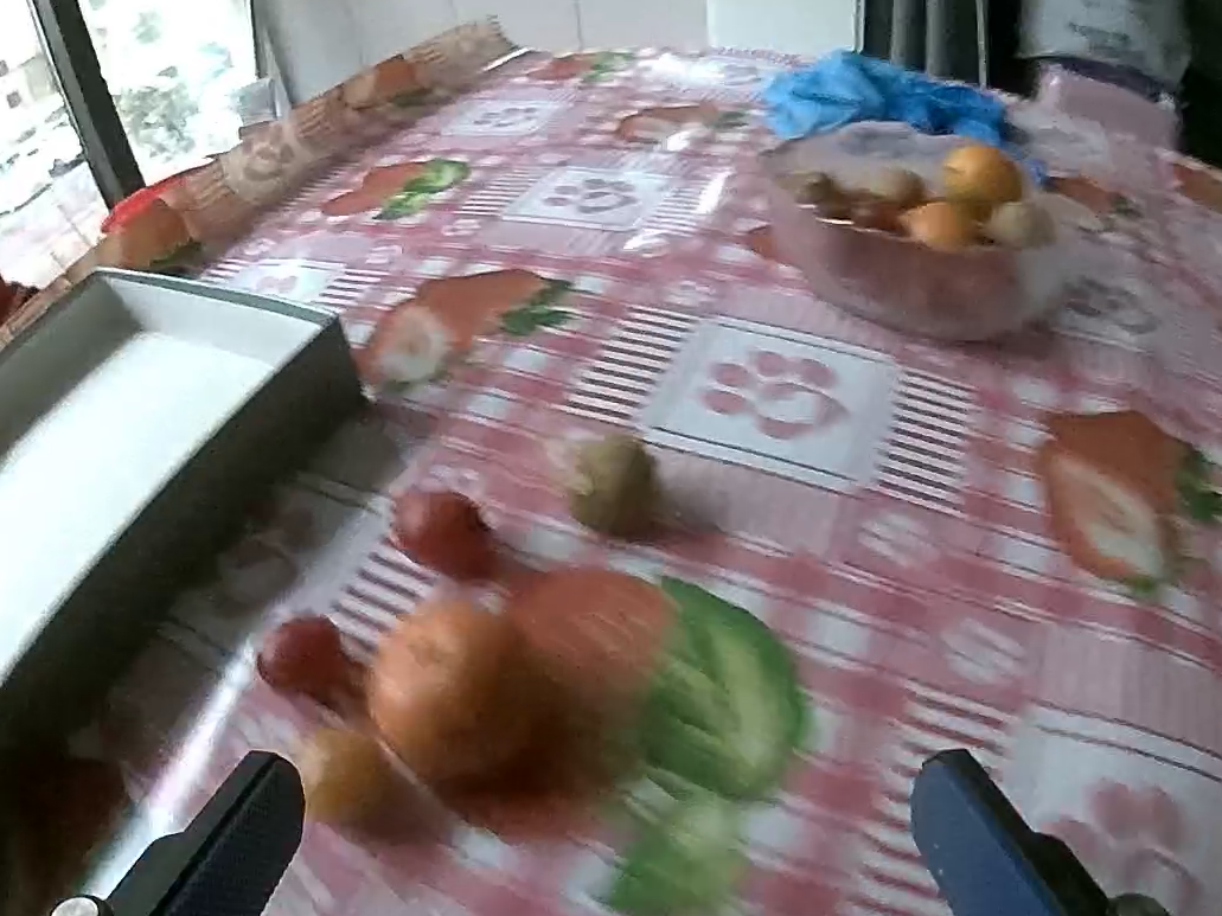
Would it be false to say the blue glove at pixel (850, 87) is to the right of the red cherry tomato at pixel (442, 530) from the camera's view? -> no
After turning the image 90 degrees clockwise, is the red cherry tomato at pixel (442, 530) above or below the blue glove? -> above
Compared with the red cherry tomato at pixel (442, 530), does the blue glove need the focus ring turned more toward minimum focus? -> no
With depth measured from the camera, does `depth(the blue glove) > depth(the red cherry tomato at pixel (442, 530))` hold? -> yes
